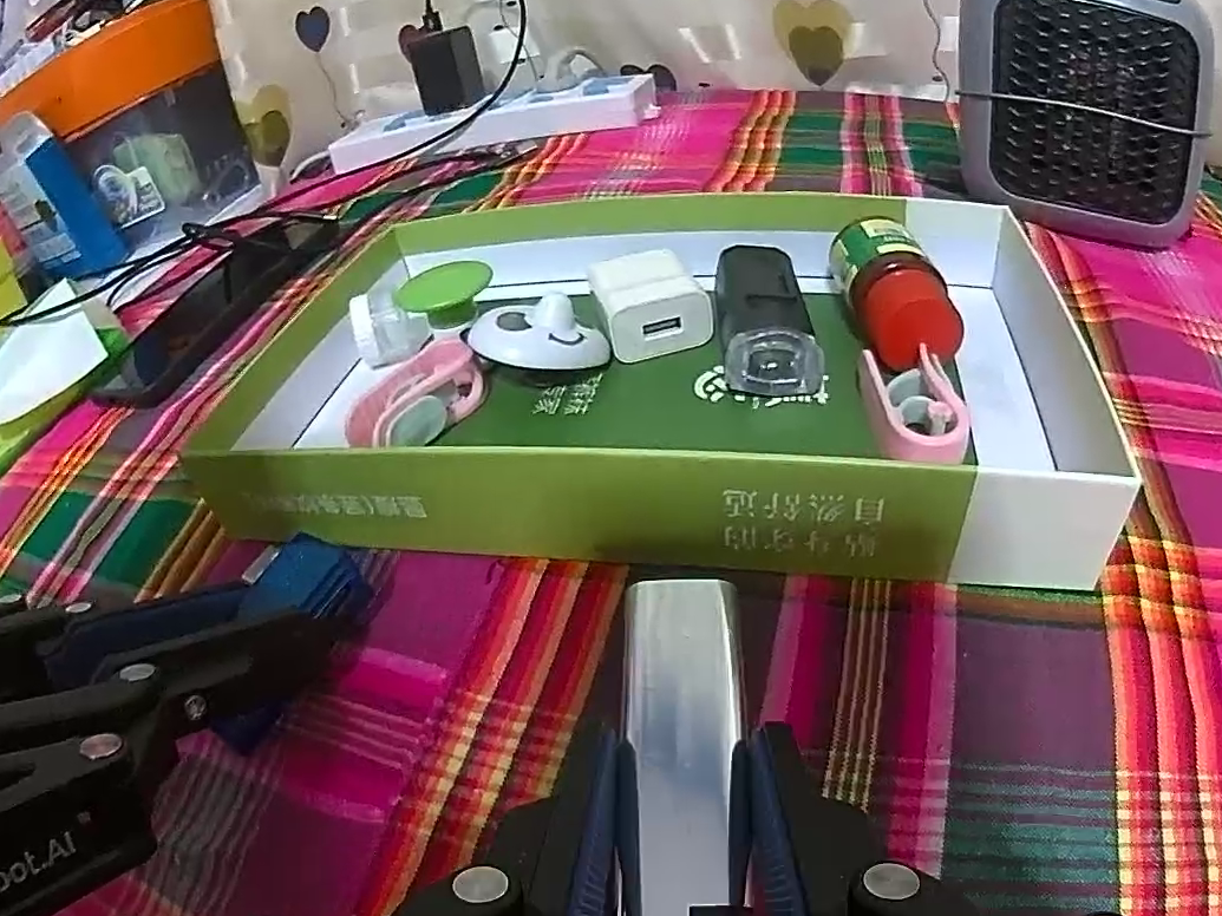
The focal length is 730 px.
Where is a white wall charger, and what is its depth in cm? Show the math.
Position in the image: (652, 313)
Edges: (603, 316), (703, 290)
Apparent size = √((703 − 603)² + (316 − 290)²) = 103 px
Real size ≈ 3.1 cm
Depth = focal length × real size / apparent size = 730 × 3.1 / 103 = 22.0 cm
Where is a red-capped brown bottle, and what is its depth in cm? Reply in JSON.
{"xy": [900, 289], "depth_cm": 18.9}
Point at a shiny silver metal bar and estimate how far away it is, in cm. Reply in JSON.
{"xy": [681, 750], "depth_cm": 11.8}
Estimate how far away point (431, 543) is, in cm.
17.4
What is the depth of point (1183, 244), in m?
0.271
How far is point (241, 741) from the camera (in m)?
0.142
